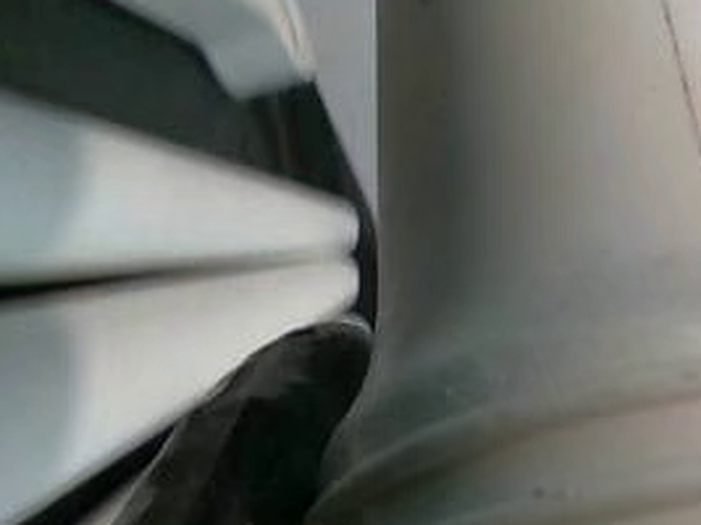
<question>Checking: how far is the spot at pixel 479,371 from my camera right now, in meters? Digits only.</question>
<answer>0.064</answer>
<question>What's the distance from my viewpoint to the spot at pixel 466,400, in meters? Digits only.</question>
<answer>0.063</answer>
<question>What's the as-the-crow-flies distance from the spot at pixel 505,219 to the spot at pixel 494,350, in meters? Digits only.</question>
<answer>0.008</answer>
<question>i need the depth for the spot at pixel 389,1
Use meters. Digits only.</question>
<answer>0.083</answer>
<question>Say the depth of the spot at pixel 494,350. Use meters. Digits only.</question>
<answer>0.064</answer>
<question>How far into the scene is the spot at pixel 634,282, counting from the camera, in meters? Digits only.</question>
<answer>0.063</answer>
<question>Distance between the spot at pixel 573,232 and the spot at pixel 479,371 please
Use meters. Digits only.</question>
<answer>0.010</answer>
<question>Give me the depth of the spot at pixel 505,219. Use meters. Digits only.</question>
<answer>0.065</answer>
